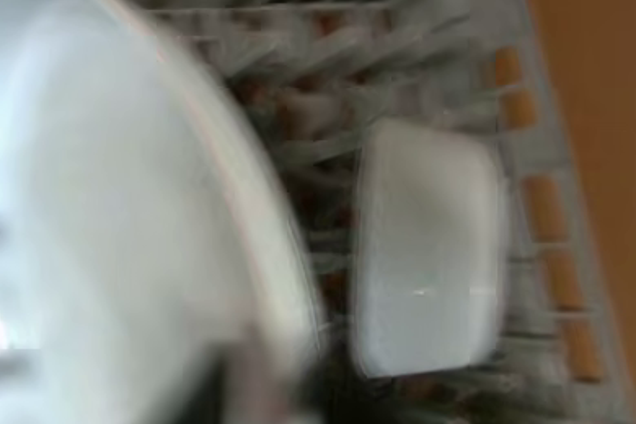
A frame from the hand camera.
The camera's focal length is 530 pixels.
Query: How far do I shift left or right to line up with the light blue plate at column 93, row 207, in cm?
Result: My estimate is 5.2 centimeters to the left.
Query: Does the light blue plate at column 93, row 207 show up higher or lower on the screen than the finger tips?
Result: The light blue plate at column 93, row 207 is higher in the picture.
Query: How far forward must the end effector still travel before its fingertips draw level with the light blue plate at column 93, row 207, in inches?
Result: Approx. 2.2 inches.
